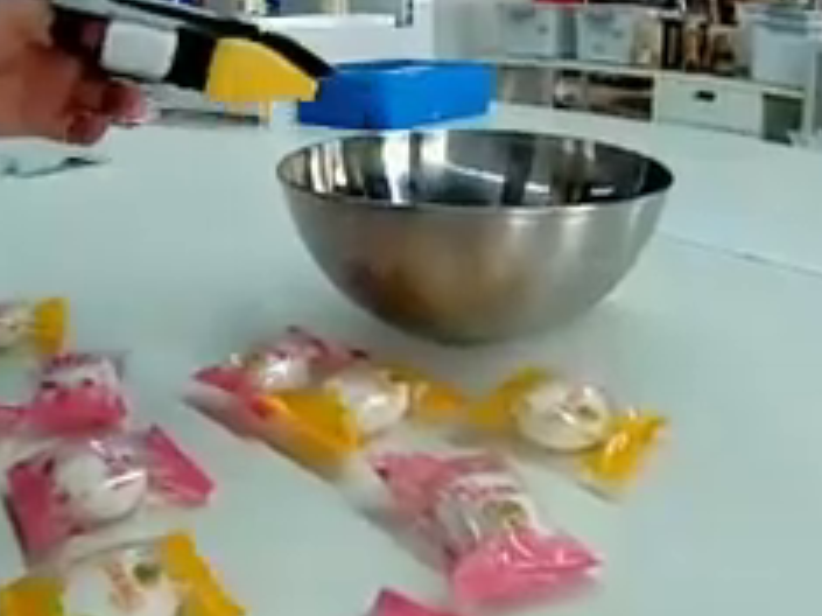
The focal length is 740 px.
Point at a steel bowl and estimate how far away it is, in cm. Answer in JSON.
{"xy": [470, 236], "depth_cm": 29.2}
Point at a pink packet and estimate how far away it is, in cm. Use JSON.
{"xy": [470, 505], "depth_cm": 22.7}
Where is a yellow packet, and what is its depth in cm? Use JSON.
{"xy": [113, 603], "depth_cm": 17.8}
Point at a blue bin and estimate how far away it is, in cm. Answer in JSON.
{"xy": [400, 89], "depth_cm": 101.8}
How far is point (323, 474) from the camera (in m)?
0.272
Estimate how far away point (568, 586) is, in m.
0.215
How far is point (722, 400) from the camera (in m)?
0.323
